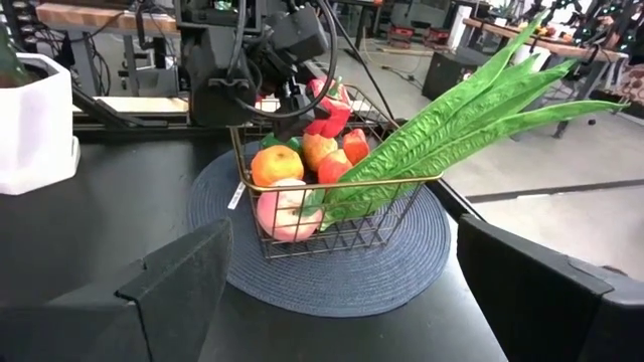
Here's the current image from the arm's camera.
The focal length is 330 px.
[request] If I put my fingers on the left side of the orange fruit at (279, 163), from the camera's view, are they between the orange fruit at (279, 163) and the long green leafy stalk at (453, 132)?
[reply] no
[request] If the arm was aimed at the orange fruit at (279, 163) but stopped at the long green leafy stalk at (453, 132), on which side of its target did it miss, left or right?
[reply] right
